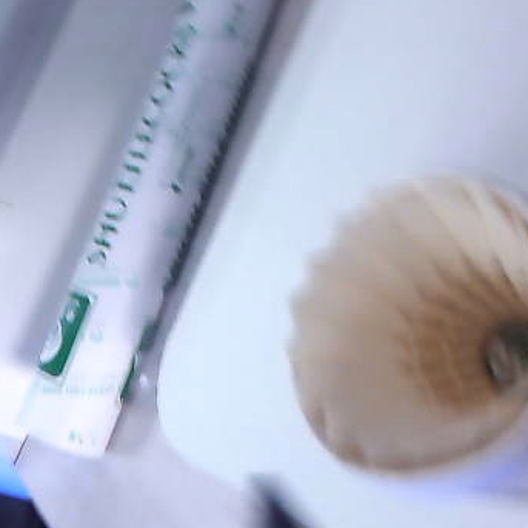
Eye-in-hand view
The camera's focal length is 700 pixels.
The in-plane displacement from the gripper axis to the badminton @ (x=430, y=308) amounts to 8cm to the right and 4cm down.
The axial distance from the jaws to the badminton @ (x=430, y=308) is 9cm.
